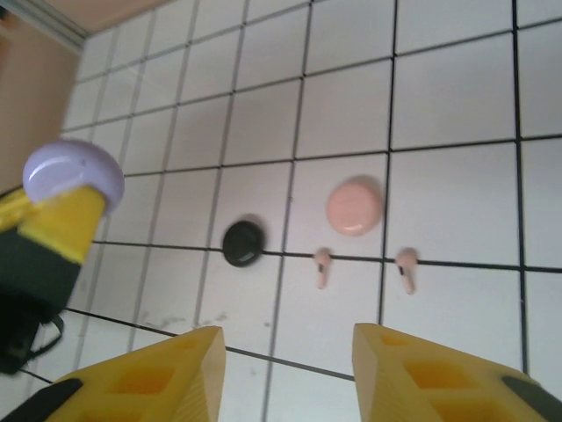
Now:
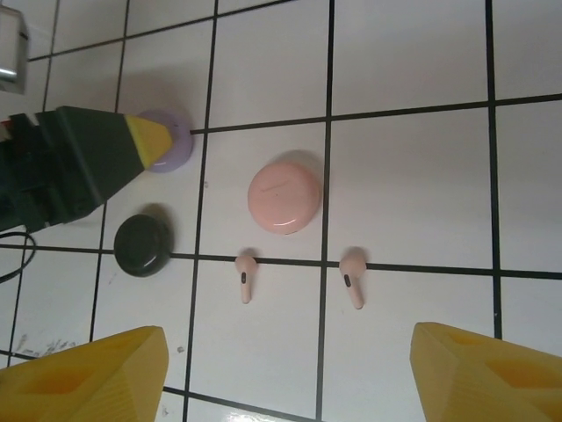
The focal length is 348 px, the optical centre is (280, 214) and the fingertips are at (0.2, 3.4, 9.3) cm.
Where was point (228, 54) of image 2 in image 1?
[312, 104]
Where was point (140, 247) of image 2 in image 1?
[241, 245]
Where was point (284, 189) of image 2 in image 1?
[353, 203]
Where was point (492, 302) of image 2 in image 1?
[518, 292]
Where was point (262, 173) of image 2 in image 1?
[337, 191]
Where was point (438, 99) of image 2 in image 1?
[477, 134]
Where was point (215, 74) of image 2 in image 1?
[302, 118]
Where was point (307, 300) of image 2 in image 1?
[369, 287]
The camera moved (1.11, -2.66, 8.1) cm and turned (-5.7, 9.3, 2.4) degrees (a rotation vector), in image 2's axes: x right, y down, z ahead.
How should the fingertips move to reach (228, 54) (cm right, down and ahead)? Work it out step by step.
Same point in image 1: (312, 104)
Lens distortion: small
Corrected for the turn = (312, 104) rotated by (5.7, -9.3, -2.4) degrees = (250, 64)
Shift in x = 250 - 228 = 22 px
Pixels from centre = 250 - 280 = -30 px
Depth = (focal length * move right - pixels from centre * move ahead) / shift = (348 * 1.11 - (-30) * 8.1) / 22 = (386.28 - (-243)) / 22 = 629.28 / 22 = 28.6 cm
Right of the camera = (x - centre x) * depth / focal length = (228 - 280) * 28.6 / 348 = -4.3 cm
Down from the camera = (y - centre y) * depth / focal length = (54 - 214) * 28.6 / 348 = -13.1 cm
From the fingertips = (right, down, depth) - fingertips = (-4.3, -13.1, 28.6) - (0.2, 3.4, 9.3) = (-4.5, -16.5, 19.3) cm
If I closed now, would that point be between the fingertips? no
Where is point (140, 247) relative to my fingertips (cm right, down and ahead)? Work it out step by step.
Same point in image 1: (241, 245)
Lens distortion: small
Corrected for the turn = (241, 245) rotated by (5.7, -9.3, -2.4) degrees = (183, 214)
Shift in x = 183 - 140 = 43 px
Pixels from centre = 183 - 280 = -97 px
Depth = (focal length * move right - pixels from centre * move ahead) / shift = (348 * 1.11 - (-97) * 8.1) / 43 = (386.28 - (-785.7)) / 43 = 1171.98 / 43 = 27.3 cm
Right of the camera ~ -11.1 cm
Down from the camera ~ 2.6 cm
From the fingertips = (right, down, depth) - fingertips = (-11.1, 2.6, 27.3) - (0.2, 3.4, 9.3) = (-11.3, -0.8, 18.0) cm
If I closed now, would that point be between the fingertips? no
